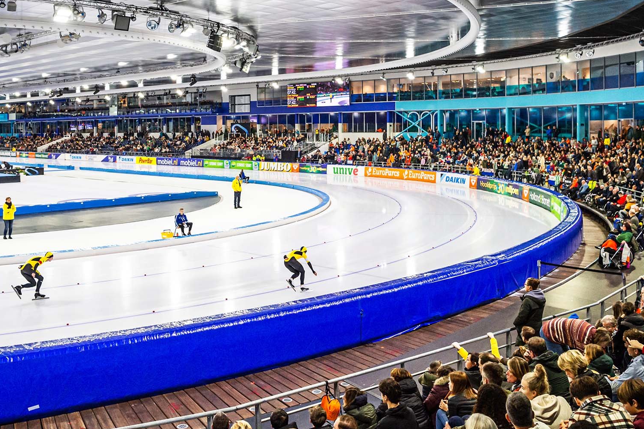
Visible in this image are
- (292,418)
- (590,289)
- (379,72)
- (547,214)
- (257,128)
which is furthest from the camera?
(257,128)

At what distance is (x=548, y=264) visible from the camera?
12.5m

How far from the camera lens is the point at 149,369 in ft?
24.7

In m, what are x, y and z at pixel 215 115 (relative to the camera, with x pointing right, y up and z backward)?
(-10.28, 9.46, -60.30)

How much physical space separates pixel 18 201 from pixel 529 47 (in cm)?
2569

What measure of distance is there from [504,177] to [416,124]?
16.4m

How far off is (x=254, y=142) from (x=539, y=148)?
26383 millimetres

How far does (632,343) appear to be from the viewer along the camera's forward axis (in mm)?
5190

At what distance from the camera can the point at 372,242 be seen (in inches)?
694

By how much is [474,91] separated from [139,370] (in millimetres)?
39508

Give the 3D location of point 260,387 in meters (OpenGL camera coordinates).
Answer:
(-0.77, -2.14, -7.75)

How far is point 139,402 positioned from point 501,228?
48.3 feet

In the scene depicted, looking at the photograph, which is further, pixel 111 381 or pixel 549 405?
pixel 111 381

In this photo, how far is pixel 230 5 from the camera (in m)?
19.1

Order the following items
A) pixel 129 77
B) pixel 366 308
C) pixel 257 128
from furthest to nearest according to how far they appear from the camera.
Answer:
pixel 257 128 > pixel 129 77 > pixel 366 308

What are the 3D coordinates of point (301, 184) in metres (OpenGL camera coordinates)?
(-1.21, 1.70, -36.19)

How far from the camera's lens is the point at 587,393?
4.05 meters

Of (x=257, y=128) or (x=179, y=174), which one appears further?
(x=257, y=128)

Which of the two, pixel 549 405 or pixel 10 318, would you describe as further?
pixel 10 318

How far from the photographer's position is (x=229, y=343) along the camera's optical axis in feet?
26.4

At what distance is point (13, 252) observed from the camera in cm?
1574

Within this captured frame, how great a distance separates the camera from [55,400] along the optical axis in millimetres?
7005

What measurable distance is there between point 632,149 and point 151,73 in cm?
2483
